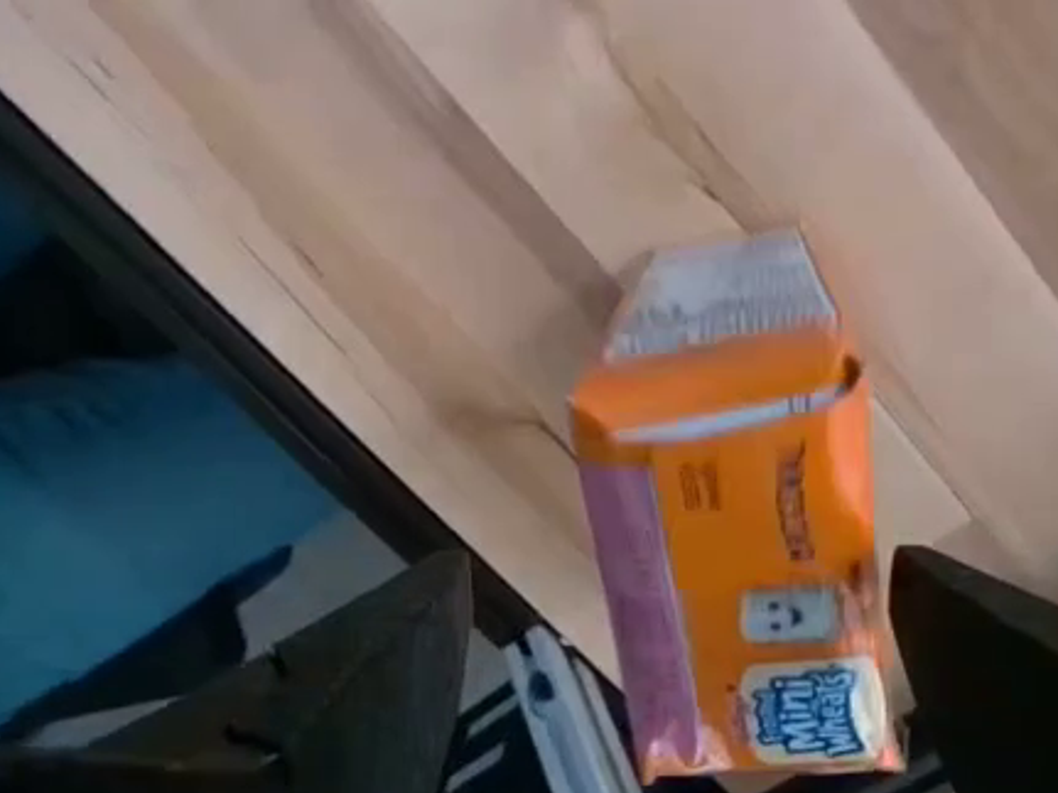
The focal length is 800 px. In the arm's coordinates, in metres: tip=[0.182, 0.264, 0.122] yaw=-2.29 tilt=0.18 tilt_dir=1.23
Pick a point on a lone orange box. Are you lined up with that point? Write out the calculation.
Lone orange box: pixel (742, 573)
Where the gripper would land: (694, 556)
Gap right in the image ≈ 0.007 m
Gap up in the image ≈ -0.002 m
Image right, in the arm's axes = (cos(yaw), sin(yaw)) = (cos(-2.29), sin(-2.29)) = (-0.659, -0.752)
Image up, in the arm's axes = (-sin(yaw), cos(yaw)) = (0.752, -0.659)
Move = gap right × image right + gap up × image up = 0.007 × (-0.659, -0.752) + (-0.002) × (0.752, -0.659) = (-0.006, -0.004) m
Target = tip + move = (0.182, 0.264) + (-0.006, -0.004) = (0.176, 0.260) m
Distance to move = √((-0.006)² + (-0.004)²) = 0.007 m
Lined up (within 0.02 m)? 0.007 < 0.02, so yes
